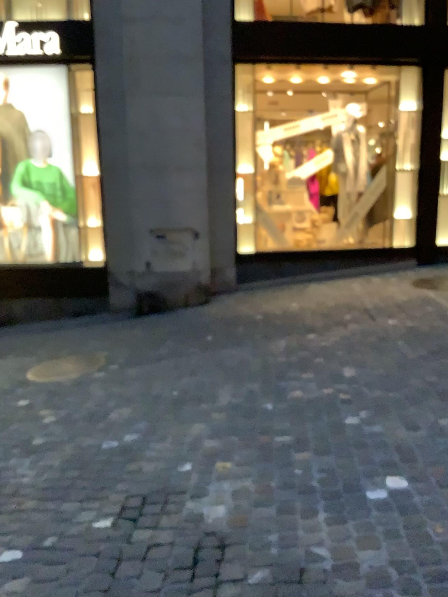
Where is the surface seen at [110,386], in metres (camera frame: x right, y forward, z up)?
(-0.90, 4.50, -0.70)

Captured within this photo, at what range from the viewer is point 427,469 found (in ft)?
8.53

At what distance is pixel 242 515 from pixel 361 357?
88.4 inches

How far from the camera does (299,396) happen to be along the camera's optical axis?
3.77 m

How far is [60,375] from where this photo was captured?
499 centimetres

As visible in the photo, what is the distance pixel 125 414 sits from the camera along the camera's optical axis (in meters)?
3.82

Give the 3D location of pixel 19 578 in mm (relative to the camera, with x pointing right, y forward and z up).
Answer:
(-787, 2204, -1077)

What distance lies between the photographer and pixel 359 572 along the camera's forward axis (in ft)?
6.54

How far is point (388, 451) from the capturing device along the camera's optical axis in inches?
111

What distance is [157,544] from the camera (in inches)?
90.9

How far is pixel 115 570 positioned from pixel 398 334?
133 inches

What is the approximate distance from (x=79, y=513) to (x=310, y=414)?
4.83 feet

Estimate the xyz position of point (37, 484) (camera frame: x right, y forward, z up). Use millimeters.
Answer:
(-963, 2945, -963)

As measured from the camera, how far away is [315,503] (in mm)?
2459

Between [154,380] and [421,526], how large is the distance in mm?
2658

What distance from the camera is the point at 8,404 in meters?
4.36

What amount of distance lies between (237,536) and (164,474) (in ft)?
2.30

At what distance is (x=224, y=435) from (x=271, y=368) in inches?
49.0
